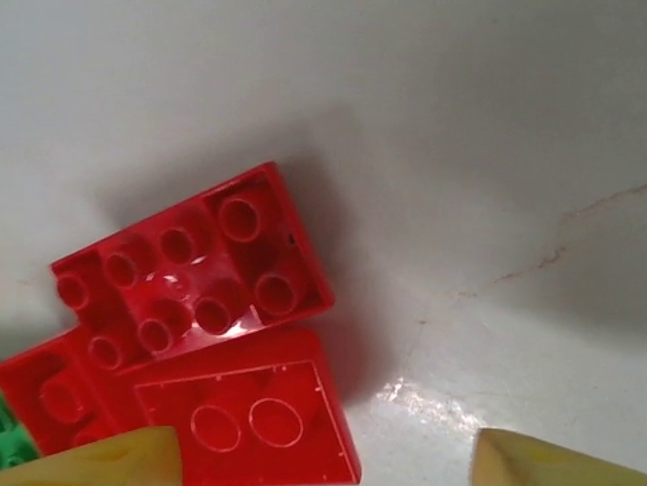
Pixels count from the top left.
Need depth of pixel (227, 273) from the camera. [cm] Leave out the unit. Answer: 11
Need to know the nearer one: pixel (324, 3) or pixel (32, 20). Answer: pixel (324, 3)
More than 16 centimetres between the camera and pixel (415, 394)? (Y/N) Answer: N
